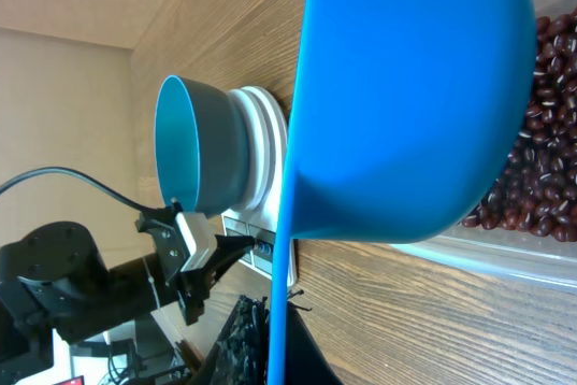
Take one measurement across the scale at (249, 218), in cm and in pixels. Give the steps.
Real span ≈ 22.1 cm
Edges: (249, 267), (258, 87)
Span in pixels = √((258 − 249)² + (267 − 87)²) = 180 px
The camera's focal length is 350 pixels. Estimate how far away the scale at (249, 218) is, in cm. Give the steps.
Depth = focal length × real span / span in pixels = 350 × 22.1 / 180 = 43.0 cm
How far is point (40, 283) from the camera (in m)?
0.260
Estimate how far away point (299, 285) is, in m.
0.379
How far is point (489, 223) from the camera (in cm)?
17.3
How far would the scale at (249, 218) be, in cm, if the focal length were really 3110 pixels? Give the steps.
Depth = focal length × real span / span in pixels = 3110 × 22.1 / 180 = 381.8 cm
